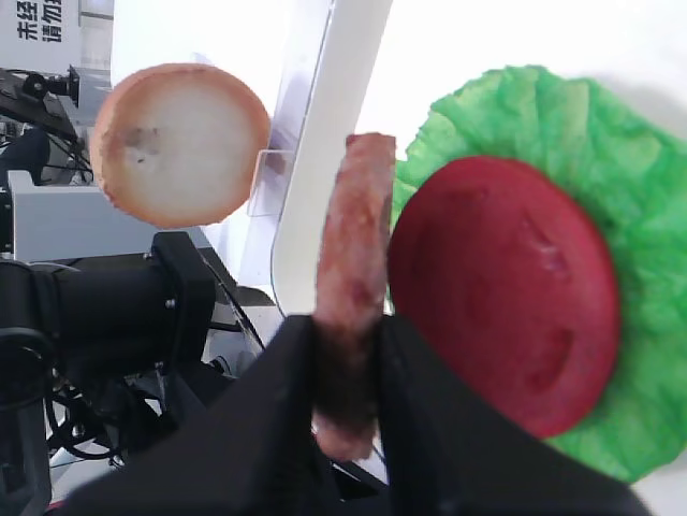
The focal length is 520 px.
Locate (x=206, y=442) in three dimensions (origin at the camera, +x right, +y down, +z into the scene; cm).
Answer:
(-1.8, 2.6, 6.8)

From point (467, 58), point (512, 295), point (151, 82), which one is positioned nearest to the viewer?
point (512, 295)

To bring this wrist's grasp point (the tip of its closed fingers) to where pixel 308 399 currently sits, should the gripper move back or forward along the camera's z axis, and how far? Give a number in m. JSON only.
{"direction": "back", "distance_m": 0.018}

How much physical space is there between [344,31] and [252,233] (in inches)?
6.27

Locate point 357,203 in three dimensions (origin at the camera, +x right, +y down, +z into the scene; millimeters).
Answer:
(2, -8, 112)

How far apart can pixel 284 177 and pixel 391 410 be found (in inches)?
8.60

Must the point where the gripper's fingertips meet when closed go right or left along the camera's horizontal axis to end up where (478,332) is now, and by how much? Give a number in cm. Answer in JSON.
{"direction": "right", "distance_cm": 4.1}

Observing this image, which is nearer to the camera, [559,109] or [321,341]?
[321,341]

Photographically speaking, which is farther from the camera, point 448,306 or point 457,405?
point 448,306

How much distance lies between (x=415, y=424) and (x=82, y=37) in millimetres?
2864

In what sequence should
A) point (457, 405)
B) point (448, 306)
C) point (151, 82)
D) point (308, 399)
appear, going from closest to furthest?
point (457, 405)
point (308, 399)
point (448, 306)
point (151, 82)

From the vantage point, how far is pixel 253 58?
33.0cm

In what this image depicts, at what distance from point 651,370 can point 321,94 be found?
0.169m

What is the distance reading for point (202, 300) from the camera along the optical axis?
17.69 inches

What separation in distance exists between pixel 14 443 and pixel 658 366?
0.510m

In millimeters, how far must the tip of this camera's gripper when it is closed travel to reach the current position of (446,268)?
59

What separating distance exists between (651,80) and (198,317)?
1.286 feet

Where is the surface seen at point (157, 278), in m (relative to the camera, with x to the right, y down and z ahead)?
(-0.166, 0.033, 0.461)

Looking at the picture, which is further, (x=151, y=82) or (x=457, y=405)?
(x=151, y=82)

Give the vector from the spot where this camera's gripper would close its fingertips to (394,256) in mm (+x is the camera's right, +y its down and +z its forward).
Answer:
(18, -20, 66)

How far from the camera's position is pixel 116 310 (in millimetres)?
435

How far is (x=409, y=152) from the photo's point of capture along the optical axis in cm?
18.8

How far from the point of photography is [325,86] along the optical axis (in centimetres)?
23.6

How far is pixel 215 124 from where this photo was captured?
28.1 centimetres

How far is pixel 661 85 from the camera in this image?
0.470 feet

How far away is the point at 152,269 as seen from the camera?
47.1 centimetres

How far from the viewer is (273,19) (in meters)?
0.307
